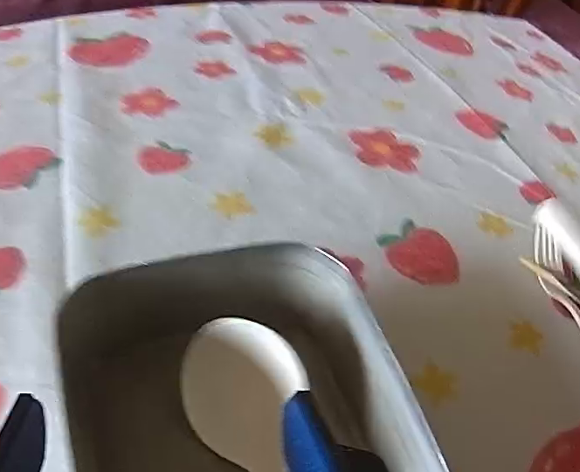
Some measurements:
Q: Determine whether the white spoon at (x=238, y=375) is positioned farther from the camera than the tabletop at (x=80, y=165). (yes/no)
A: no
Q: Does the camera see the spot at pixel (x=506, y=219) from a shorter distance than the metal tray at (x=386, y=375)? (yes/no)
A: no
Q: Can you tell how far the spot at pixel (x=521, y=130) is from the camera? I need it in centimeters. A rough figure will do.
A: From the lens, the spot at pixel (x=521, y=130) is about 47cm away.
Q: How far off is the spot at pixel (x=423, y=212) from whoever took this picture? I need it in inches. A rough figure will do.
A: The camera is separated from the spot at pixel (x=423, y=212) by 14in.
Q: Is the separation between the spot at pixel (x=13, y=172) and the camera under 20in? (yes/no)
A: yes
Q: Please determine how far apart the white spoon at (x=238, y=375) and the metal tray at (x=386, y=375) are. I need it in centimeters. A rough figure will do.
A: Going straight from the white spoon at (x=238, y=375) to the metal tray at (x=386, y=375) covers 6cm.
